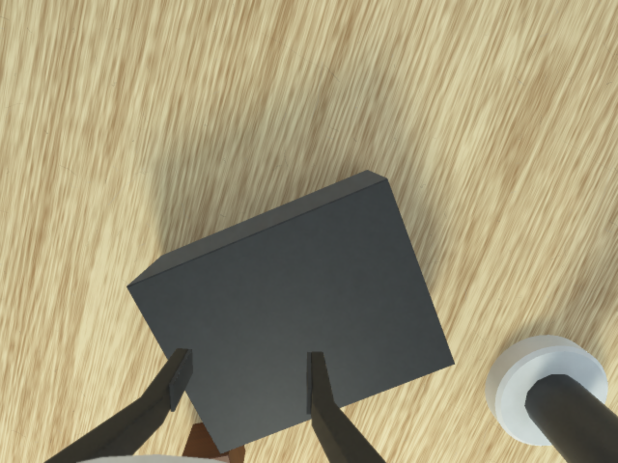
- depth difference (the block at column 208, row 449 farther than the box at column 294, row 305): 5.9 cm
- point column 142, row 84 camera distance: 26.3 cm
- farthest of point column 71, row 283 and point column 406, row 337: Point column 71, row 283
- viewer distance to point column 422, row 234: 29.4 cm
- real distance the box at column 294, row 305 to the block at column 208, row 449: 14.7 cm
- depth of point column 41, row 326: 29.9 cm
